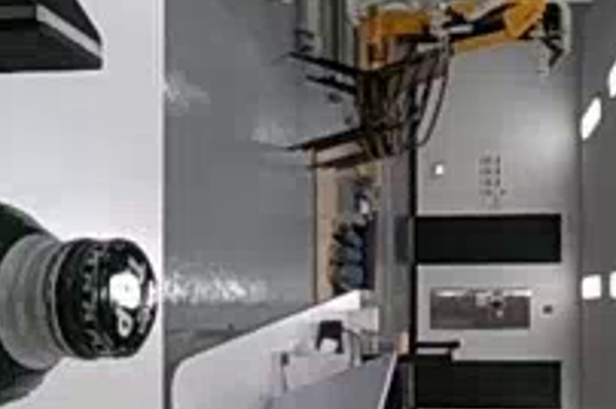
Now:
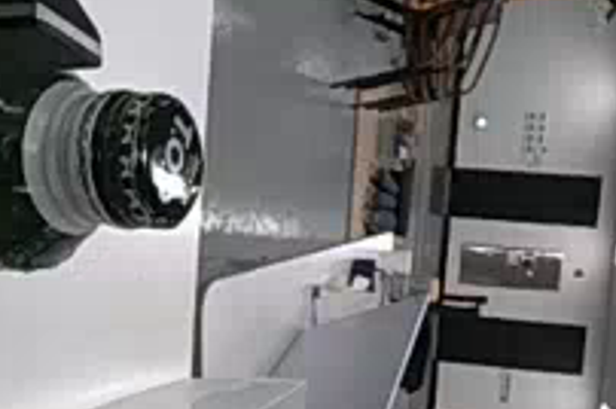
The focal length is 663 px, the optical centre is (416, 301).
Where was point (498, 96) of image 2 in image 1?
[453, 143]
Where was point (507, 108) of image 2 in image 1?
[463, 154]
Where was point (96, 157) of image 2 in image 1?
[60, 303]
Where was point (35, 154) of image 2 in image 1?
[4, 301]
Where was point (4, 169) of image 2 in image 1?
out of view
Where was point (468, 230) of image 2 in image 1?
[435, 276]
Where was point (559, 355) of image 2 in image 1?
[536, 392]
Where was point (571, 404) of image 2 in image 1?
out of view
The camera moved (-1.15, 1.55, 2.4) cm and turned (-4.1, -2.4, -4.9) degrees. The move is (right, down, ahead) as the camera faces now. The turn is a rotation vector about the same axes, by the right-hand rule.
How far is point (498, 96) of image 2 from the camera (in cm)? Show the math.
Same point in image 1: (453, 143)
Lens distortion: small
With the camera's turn undone = (453, 143) rotated by (4.1, 2.4, 4.9) degrees = (498, 96)
Disparity in x = 498 − 498 = 0 px, too small to triangulate
Depth by eye ≈ 737.4 cm
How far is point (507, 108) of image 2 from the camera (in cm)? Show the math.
Same point in image 1: (463, 154)
Lens distortion: small
With the camera's turn undone = (463, 154) rotated by (4.1, 2.4, 4.9) degrees = (507, 109)
Disparity in y = 109 − 108 = 1 px, too small to triangulate
Depth by eye ≈ 734.6 cm
